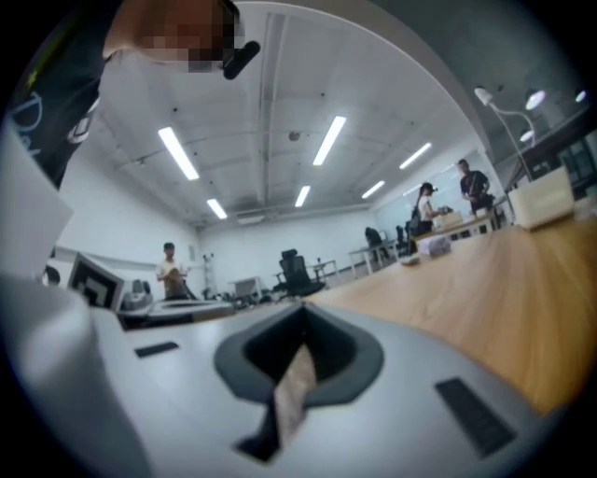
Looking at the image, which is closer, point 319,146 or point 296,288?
point 296,288

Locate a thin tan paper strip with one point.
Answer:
(292, 392)

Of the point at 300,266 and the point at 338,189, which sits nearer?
the point at 300,266

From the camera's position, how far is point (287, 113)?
7.324 ft

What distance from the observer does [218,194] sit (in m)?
3.896

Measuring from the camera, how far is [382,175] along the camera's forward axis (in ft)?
17.751

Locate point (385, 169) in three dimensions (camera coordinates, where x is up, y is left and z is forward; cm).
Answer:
(270.7, -344.5, 506.5)

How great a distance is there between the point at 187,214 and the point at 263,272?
3220 mm

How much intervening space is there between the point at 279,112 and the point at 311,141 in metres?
1.188

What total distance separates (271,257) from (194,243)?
2981 millimetres

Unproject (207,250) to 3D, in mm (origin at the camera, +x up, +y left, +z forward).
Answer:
(-648, 3727, 4791)

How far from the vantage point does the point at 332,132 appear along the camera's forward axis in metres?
2.034

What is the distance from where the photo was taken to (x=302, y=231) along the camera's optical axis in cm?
569.1

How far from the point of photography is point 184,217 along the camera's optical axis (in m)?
3.807

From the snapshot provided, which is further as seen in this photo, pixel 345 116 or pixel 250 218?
pixel 250 218

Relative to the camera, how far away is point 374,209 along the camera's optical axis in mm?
6127

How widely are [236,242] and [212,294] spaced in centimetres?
218.5

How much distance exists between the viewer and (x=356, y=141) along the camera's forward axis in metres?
3.434
